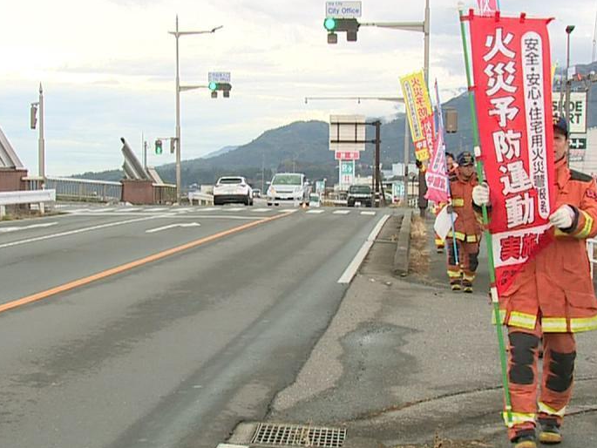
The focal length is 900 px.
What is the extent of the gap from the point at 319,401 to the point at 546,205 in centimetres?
237

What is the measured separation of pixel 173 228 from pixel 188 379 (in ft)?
46.8

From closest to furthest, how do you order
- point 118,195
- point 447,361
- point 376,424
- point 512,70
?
point 512,70 → point 376,424 → point 447,361 → point 118,195

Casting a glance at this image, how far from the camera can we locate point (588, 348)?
837 cm

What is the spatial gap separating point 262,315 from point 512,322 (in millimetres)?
5076

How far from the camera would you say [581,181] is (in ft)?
17.4

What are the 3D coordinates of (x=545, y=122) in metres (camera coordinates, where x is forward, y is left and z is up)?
(5.02, -1.37, 0.56)

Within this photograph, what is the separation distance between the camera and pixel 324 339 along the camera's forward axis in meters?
8.67

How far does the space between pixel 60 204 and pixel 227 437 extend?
104ft

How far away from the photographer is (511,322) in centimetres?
508

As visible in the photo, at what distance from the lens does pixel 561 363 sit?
5.11 m

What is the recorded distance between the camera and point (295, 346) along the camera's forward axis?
8.32 m

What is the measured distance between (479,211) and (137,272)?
871 cm

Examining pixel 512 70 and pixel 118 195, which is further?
pixel 118 195

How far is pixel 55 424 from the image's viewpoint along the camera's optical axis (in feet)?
19.2

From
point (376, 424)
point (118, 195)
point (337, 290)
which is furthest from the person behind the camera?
point (118, 195)

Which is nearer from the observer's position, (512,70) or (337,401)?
(512,70)

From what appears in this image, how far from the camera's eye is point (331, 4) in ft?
95.0

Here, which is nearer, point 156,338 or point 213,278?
point 156,338

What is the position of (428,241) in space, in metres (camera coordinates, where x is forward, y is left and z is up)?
(19.17, -2.76, -0.38)

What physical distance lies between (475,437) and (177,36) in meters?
46.0

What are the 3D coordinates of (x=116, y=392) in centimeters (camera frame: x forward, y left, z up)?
(664, 134, -124)

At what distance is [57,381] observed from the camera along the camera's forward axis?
6930 mm
